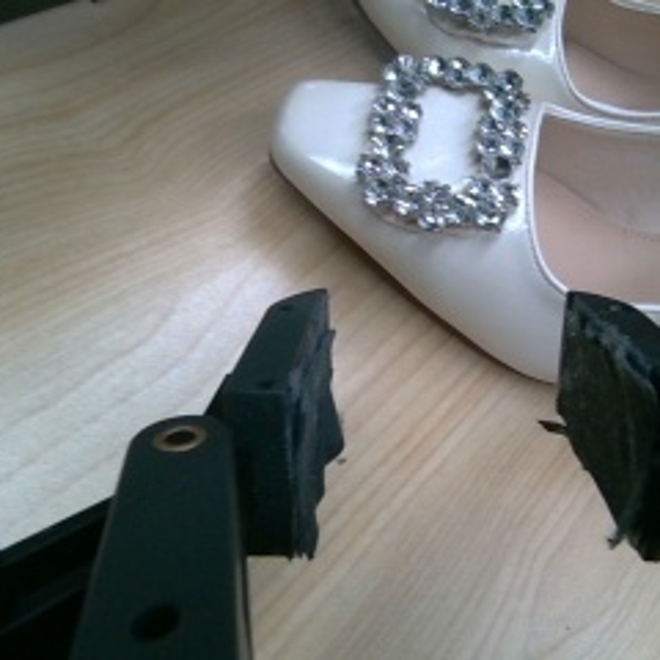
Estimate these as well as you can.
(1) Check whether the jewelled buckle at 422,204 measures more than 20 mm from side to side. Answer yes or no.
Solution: Yes.
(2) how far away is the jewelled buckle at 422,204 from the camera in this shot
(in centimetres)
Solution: Roughly 15.1 cm.
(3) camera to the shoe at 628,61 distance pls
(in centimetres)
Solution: Roughly 24.6 cm.
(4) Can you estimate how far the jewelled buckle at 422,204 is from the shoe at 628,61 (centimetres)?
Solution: Roughly 15.4 cm.
